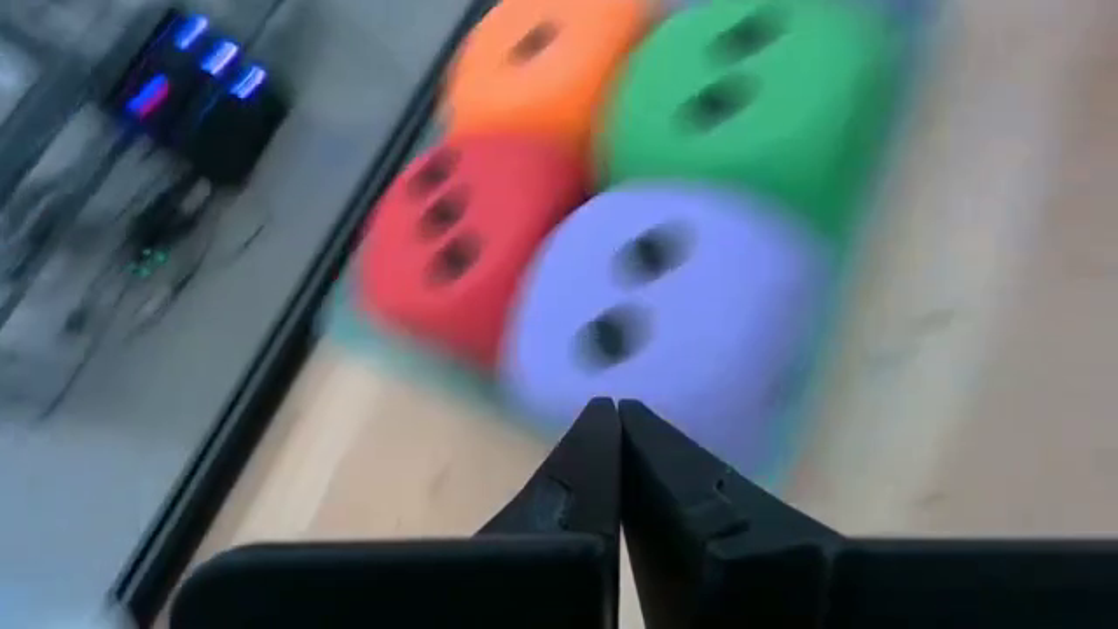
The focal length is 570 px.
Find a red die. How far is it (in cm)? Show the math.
Position in the image: (472, 207)
Edge pixels: (408, 335), (515, 137)
Size in pixels = √((515 − 408)² + (335 − 137)²) = 225 px
Physical size ≈ 8.3 cm
Distance from the camera = focal length × physical size / size in pixels = 570 × 8.3 / 225 = 21.0 cm
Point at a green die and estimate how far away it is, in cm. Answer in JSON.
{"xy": [752, 105], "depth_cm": 16.7}
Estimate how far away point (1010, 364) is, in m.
0.185
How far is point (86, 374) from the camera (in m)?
2.065
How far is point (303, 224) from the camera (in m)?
1.901
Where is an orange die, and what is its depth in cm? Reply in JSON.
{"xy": [545, 49], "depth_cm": 21.8}
